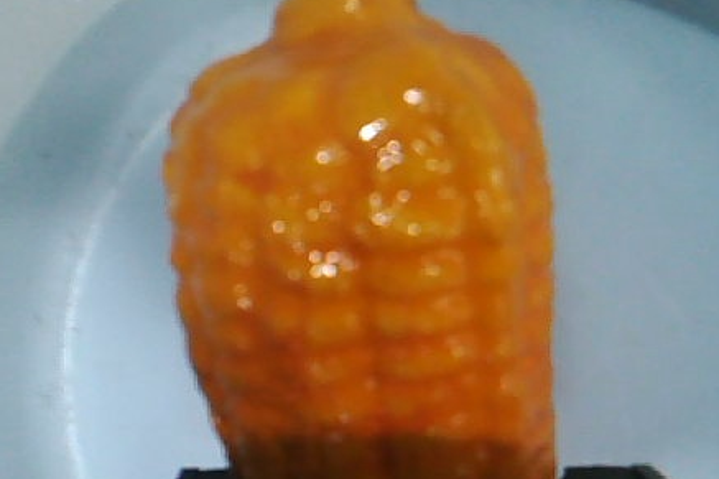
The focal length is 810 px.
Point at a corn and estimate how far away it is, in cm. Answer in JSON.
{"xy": [354, 173], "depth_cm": 7.6}
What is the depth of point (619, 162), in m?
0.131
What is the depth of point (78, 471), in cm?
16.0
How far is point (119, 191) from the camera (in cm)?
14.6
